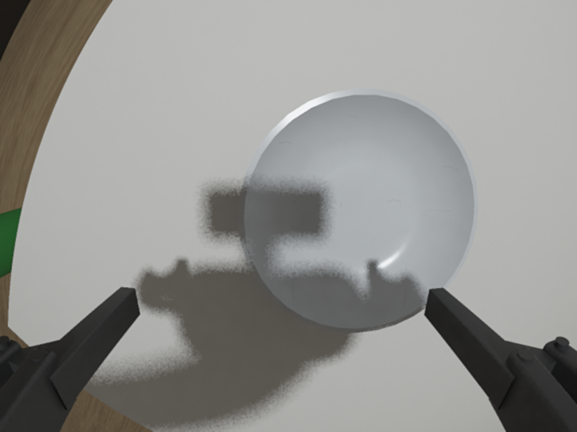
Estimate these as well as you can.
Prompt: how far away is the spot at <549, 226> from the camera in this shot
Response: About 17.7 centimeters.

Prompt: If I'm looking through this camera, how far away is the spot at <146, 164>?
Response: About 16.7 centimeters.

Prompt: Need depth of the spot at <18, 197> from the camera.
Response: About 81.0 centimeters.

Prompt: How much further away from here is the spot at <437, 397> than the spot at <374, 281>?
Response: About 3.7 centimeters.

